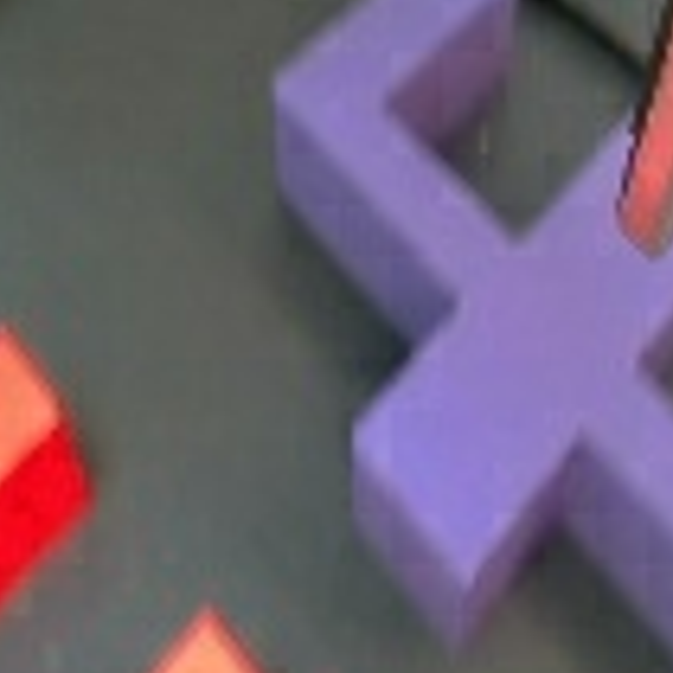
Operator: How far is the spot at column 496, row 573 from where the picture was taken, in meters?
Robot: around 0.20 m
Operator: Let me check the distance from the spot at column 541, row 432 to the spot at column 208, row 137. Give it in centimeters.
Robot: around 11 cm
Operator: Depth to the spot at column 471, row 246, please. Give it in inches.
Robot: around 8 in
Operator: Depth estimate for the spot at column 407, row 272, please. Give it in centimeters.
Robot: around 22 cm
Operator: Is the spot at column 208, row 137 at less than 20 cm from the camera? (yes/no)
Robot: no
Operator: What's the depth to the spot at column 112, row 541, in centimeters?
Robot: around 22 cm
